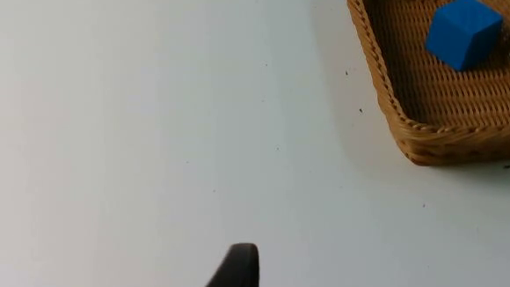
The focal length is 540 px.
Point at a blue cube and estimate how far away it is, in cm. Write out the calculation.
Pixel: (462, 39)
Opposite edges: (435, 14), (491, 50)
Span in the image = sqrt((491 - 435)^2 + (50 - 14)^2) = 67 px
Actual span ≈ 7.2 cm
Depth = focal length * actual span / span in the image = 540 * 7.2 / 67 = 58.0 cm
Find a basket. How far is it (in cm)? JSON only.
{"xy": [497, 111], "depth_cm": 52.5}
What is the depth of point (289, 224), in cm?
44.9
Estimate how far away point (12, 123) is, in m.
0.510
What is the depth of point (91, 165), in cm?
48.1
